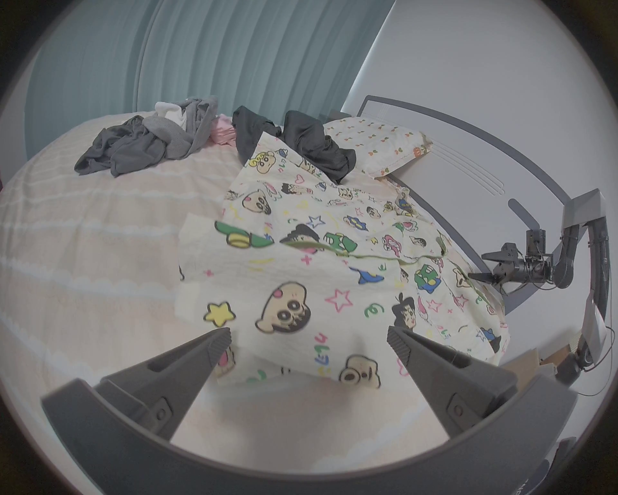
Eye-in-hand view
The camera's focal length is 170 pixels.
**For my depth test, please say which of point x=309, y=195 and point x=369, y=132 is the farther object.**
Comparing how far point x=309, y=195 and point x=369, y=132 are from the camera, the farther is point x=369, y=132.

**For my depth test, please say which of point x=264, y=364 and point x=258, y=140 is the farther object.**
Comparing how far point x=264, y=364 and point x=258, y=140 are from the camera, the farther is point x=258, y=140.

**For my depth test, please say which of point x=401, y=312 and point x=295, y=173 is the farther object.**
Comparing how far point x=401, y=312 and point x=295, y=173 are from the camera, the farther is point x=295, y=173.

**Find the depth of point x=426, y=257.**
Point x=426, y=257 sits 11.0 in from the camera.

**Give the 3D distance separating point x=426, y=257 and point x=401, y=312.**
A string stretched from point x=426, y=257 to point x=401, y=312 would measure 7.1 in.

**I want to know how far point x=309, y=195 is from point x=258, y=140.**
Straight-line distance, point x=309, y=195 to point x=258, y=140: 5.8 in.

**Find the distance between point x=264, y=364 and point x=369, y=132.**
Point x=264, y=364 and point x=369, y=132 are 41.3 in apart.

